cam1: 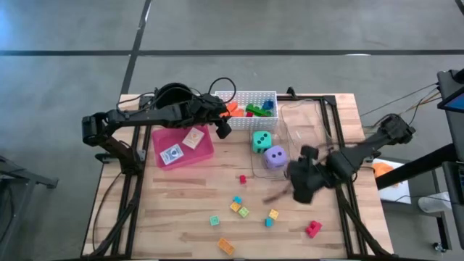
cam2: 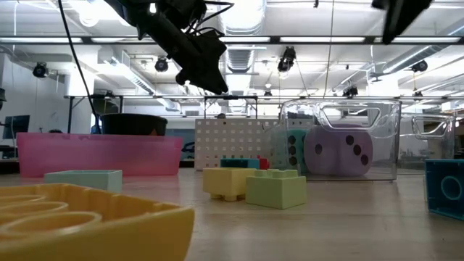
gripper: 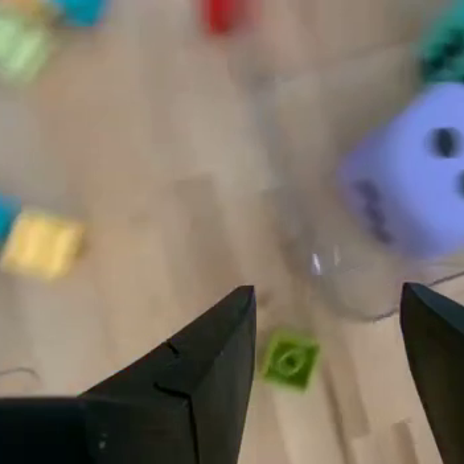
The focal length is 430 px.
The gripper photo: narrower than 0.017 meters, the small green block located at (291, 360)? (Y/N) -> N
